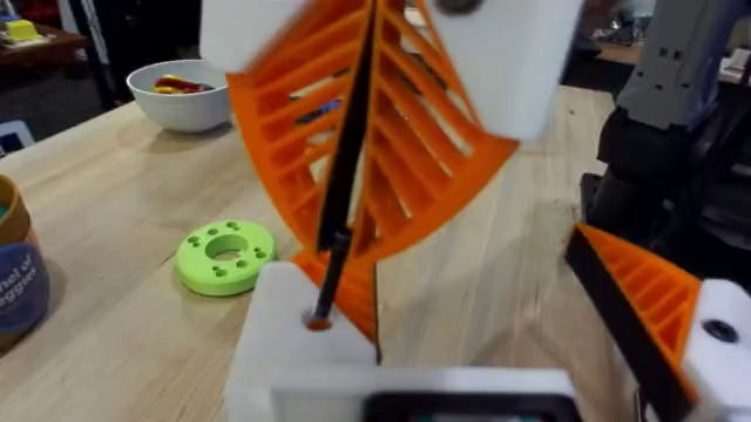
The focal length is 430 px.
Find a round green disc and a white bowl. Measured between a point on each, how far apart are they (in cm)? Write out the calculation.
Round green disc: at (225, 251), depth ≈ 41.6 cm
White bowl: at (183, 111), depth ≈ 56.5 cm
Difference across the image ≈ 20.2 cm
Depth difference = 56.5 − 41.6 = 14.9 cm
Distance = √(difference across the image² + depth difference²) = √(20.2² + 14.9²) = 25.1 cm
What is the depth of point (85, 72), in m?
3.362
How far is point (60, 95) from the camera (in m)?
2.946
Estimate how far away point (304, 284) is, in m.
0.130
